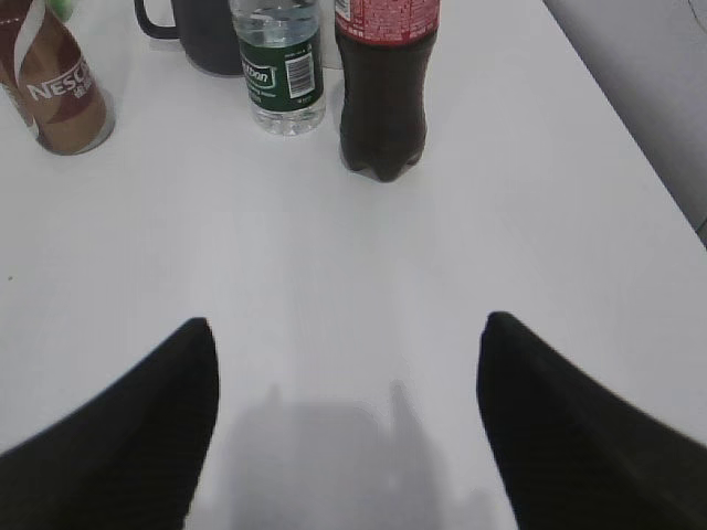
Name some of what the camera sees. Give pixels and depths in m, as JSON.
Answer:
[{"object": "cola bottle", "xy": [381, 83], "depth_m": 0.310}]

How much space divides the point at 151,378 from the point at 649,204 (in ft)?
1.16

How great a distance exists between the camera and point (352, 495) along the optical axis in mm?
262

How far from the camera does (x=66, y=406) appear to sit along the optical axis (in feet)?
0.95

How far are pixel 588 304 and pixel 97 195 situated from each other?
1.066 ft

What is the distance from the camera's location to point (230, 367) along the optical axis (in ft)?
0.99

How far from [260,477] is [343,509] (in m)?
0.04

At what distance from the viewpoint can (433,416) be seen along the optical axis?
282mm

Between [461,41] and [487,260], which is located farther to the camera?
[461,41]

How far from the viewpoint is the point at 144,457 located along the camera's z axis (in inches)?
3.29

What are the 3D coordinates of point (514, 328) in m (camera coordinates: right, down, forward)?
(0.032, 0.017, 0.109)

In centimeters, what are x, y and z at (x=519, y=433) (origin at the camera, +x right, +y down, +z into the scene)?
(3.0, 3.5, 10.1)

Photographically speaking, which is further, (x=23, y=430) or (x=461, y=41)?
(x=461, y=41)

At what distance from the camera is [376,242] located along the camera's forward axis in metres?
0.35

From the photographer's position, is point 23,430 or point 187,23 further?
point 187,23

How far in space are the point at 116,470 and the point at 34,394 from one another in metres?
0.27

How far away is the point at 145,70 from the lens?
1.491 feet

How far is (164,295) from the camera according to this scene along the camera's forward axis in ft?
1.08
